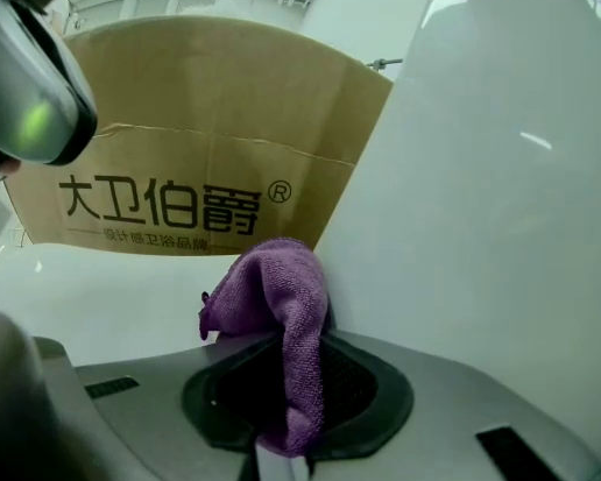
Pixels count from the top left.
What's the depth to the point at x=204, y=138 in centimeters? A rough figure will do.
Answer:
18 centimetres
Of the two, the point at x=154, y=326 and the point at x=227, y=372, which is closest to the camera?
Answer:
The point at x=227, y=372
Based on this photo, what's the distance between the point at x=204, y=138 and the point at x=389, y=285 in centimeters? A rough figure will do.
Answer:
23 centimetres
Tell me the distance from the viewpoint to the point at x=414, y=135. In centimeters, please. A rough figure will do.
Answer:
7 centimetres
